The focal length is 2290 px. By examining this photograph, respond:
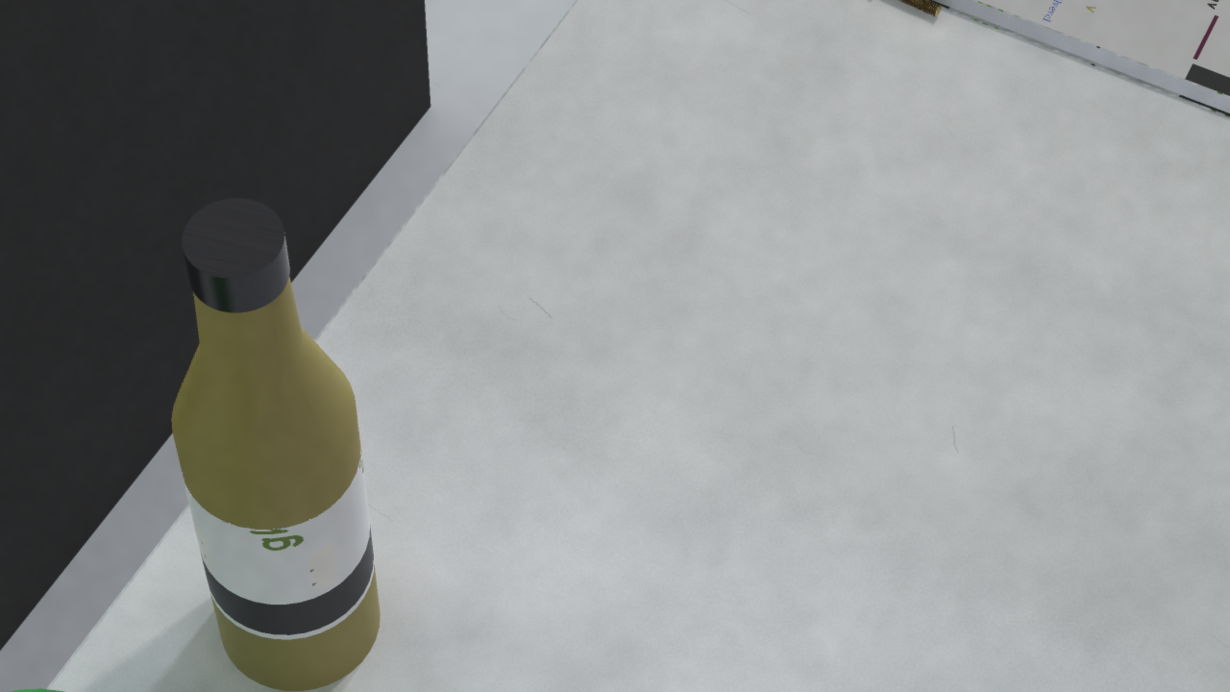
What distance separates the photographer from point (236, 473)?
0.73m

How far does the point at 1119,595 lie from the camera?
87.5 cm

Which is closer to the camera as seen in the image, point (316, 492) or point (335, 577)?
point (316, 492)

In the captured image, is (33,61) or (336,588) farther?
(33,61)

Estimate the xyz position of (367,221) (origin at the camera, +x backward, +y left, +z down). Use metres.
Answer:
(-1.818, 0.197, -0.099)

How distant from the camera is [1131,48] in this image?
3.362ft

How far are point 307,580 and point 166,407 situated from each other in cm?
91.7

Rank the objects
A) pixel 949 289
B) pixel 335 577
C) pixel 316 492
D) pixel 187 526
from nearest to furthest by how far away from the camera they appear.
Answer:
pixel 316 492
pixel 335 577
pixel 187 526
pixel 949 289

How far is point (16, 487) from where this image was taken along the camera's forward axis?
1.51 m

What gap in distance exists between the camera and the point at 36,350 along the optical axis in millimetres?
1460

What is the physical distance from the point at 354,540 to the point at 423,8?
1063mm

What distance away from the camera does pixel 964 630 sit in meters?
0.86

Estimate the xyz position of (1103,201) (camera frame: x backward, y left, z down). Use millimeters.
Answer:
(-989, -211, -62)

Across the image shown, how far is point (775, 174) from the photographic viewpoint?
3.257ft

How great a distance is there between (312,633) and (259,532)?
0.07 metres

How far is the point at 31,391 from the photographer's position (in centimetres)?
147.6

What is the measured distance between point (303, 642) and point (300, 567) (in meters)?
0.05

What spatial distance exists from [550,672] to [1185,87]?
40.3 cm

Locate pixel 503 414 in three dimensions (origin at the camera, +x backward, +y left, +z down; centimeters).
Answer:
(-91.6, 4.5, 2.7)

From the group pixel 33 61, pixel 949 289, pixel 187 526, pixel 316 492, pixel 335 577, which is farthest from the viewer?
pixel 33 61

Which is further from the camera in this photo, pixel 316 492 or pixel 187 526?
pixel 187 526

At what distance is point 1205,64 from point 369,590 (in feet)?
1.49

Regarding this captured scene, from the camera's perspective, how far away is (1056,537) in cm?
88.9
